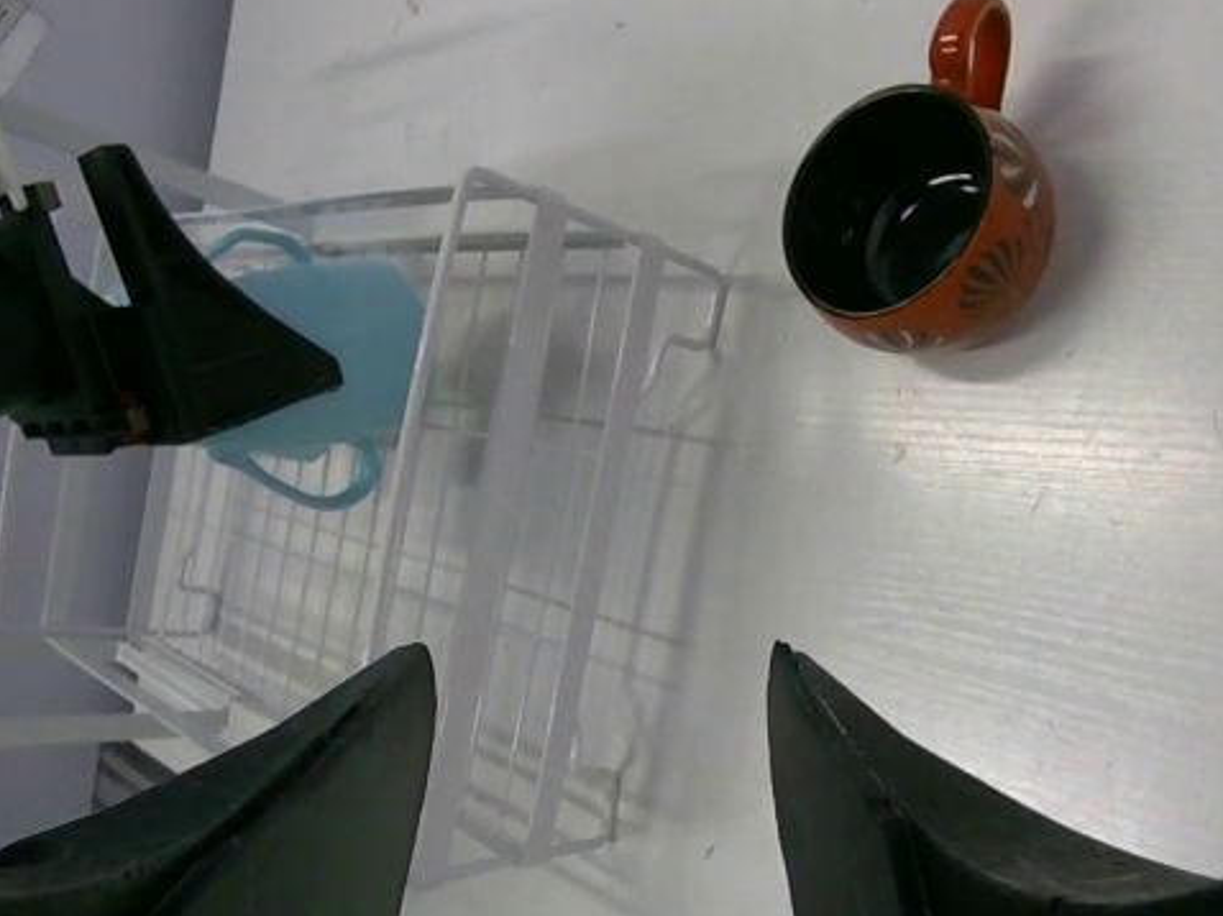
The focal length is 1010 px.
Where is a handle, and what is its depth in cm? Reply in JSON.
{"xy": [973, 34], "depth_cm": 30.2}
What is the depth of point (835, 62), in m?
0.397
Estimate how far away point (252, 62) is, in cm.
72.9
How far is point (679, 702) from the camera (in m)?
0.427
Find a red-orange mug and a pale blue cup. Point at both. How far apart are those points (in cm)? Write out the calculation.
Red-orange mug: pixel (922, 200), depth ≈ 35.0 cm
Pale blue cup: pixel (351, 308), depth ≈ 42.7 cm
Offset across the image ≈ 22.1 cm
Depth offset = 42.7 − 35.0 = 7.7 cm
Total distance = √(offset across the image² + depth offset²) = √(22.1² + 7.7²) = 23.4 cm
